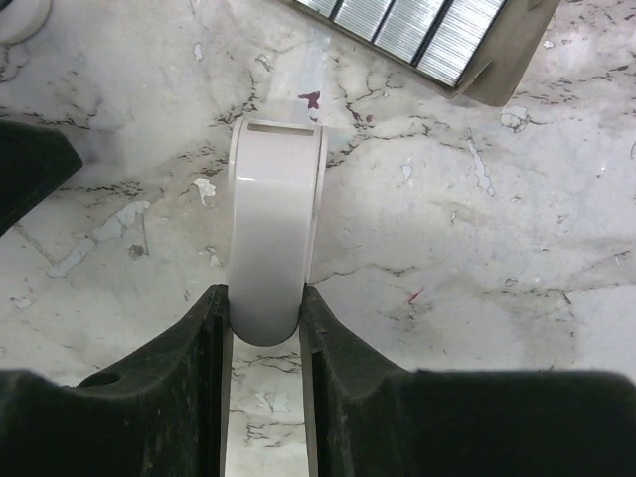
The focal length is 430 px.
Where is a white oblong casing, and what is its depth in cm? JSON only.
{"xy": [277, 151], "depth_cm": 11.4}
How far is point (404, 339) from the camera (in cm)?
16.4
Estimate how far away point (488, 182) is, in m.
0.139
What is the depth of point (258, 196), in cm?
11.4
